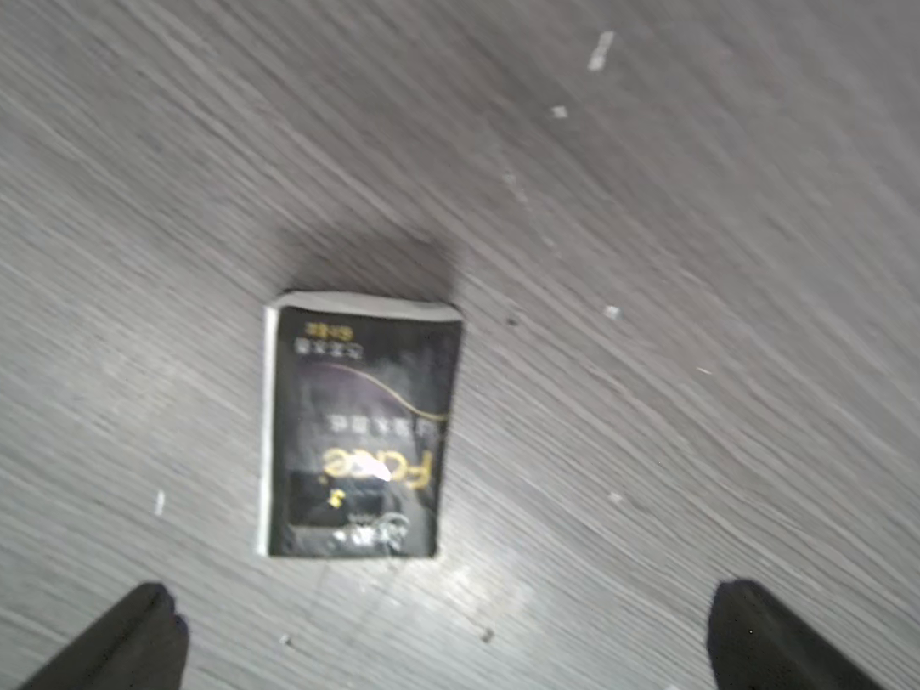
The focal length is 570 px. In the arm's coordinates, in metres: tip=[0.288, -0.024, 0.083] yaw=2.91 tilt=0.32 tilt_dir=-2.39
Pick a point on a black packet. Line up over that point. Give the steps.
Black packet: pixel (362, 430)
Where the gripper would land: (398, 471)
Offset right in the image ≈ -0.008 m
Offset up in the image ≈ 0.012 m
Image right, in the arm's axes = (cos(yaw), sin(yaw)) = (cos(2.91), sin(2.91)) = (-0.973, 0.230)
Image up, in the arm's axes = (-sin(yaw), cos(yaw)) = (-0.230, -0.973)
Move = offset right × image right + offset up × image up = -0.008 × (-0.973, 0.230) + 0.012 × (-0.230, -0.973) = (0.005, -0.014) m
Target = tip + move = (0.288, -0.024) + (0.005, -0.014) = (0.293, -0.038) m
Distance to move = √(0.005² + (-0.014)²) = 0.015 m
Lined up to begin with (within 0.02 m)? 0.015 < 0.02, so yes
